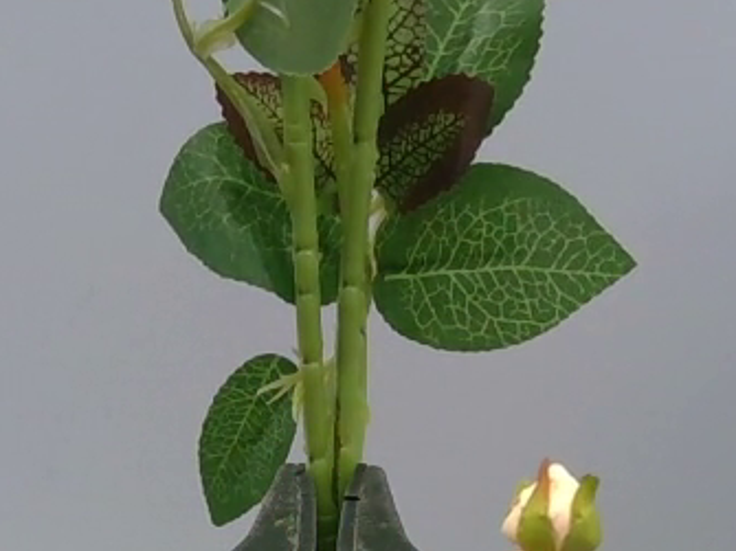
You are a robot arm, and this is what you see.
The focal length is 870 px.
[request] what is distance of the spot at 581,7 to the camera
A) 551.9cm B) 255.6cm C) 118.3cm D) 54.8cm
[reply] D) 54.8cm
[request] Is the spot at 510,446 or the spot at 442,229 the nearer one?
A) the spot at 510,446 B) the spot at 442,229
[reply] B) the spot at 442,229
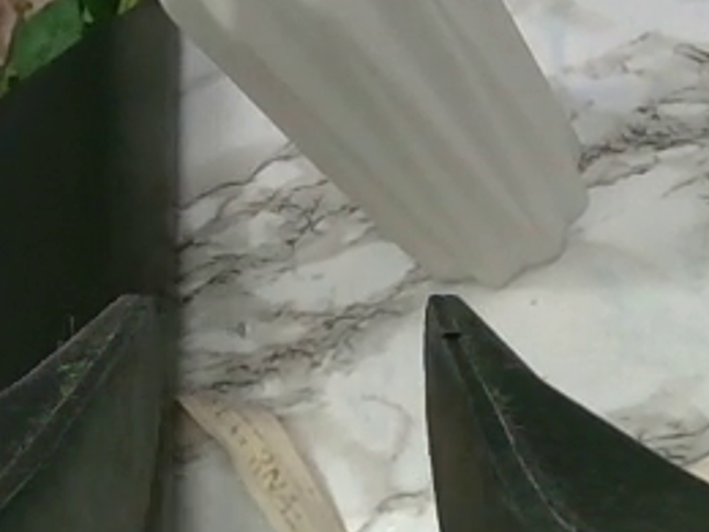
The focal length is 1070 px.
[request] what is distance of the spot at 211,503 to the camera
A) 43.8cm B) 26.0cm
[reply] A) 43.8cm
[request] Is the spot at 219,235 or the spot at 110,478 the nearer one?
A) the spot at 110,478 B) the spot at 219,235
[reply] A) the spot at 110,478
